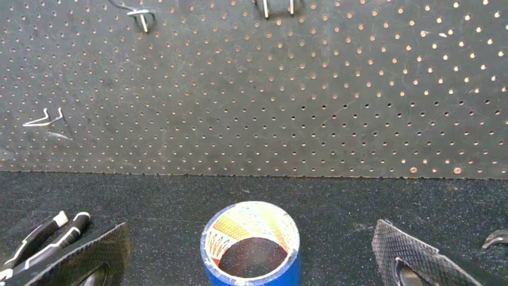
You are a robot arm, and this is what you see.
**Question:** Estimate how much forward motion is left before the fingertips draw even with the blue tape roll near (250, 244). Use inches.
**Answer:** About 4.9 inches

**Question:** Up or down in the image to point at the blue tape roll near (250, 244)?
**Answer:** Down

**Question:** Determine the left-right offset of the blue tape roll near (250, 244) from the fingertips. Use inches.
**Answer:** Left: 0.2 inches

